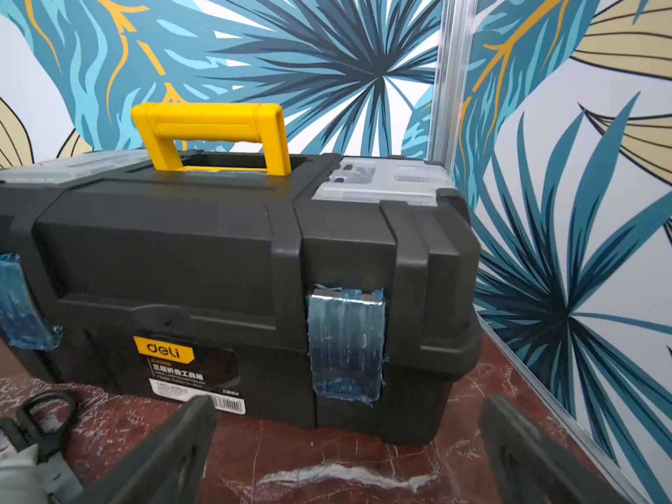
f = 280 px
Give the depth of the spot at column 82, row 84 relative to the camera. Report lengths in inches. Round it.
15
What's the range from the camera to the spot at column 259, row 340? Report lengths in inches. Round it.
8
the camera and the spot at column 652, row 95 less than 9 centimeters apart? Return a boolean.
false
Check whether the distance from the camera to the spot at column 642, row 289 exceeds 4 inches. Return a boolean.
true
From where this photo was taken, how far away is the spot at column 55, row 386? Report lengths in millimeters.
292
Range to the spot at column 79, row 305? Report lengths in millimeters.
215
